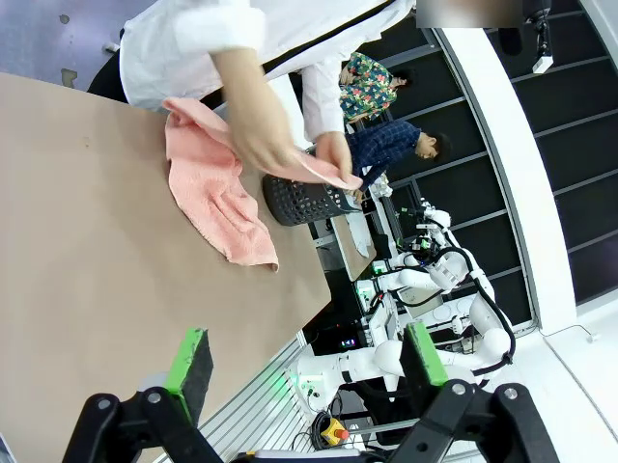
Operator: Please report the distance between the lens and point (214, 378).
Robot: 1.9 feet, roughly.
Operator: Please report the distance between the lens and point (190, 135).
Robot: 2.4 feet, roughly.
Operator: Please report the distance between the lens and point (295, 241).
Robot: 3.8 feet, roughly.
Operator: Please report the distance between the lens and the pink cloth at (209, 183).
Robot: 2.6 feet, roughly.
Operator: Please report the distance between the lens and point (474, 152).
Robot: 14.7 feet, roughly.
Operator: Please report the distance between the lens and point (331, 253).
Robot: 7.9 feet, roughly.
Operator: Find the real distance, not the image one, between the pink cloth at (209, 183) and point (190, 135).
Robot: It's about 0.4 feet.
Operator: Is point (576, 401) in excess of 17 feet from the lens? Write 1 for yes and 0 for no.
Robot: 0
